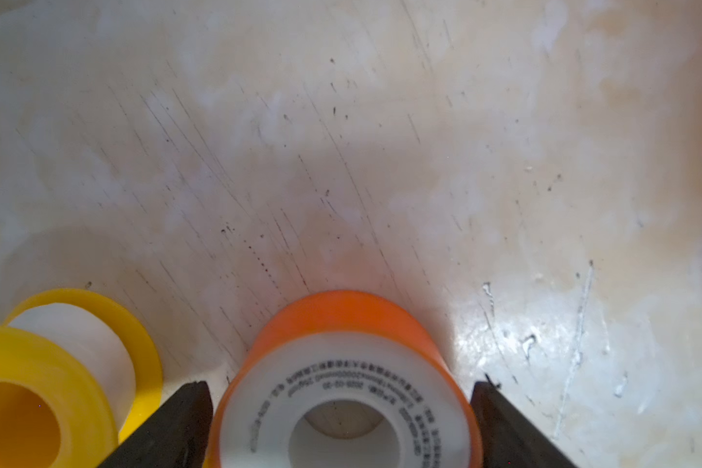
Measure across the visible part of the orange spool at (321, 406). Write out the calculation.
Physical size ≈ 6.0 cm
Opposite edges: (218, 406), (469, 406)
Apparent size = 469 − 218 = 251 px
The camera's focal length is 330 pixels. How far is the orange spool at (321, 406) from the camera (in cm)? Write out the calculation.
Depth = focal length × physical size / apparent size = 330 × 6.0 / 251 = 7.9 cm
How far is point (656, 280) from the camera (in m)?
0.100
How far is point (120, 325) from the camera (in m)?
0.103
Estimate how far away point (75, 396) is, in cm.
8.2
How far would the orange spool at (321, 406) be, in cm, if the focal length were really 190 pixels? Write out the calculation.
Depth = focal length × physical size / apparent size = 190 × 6.0 / 251 = 4.5 cm
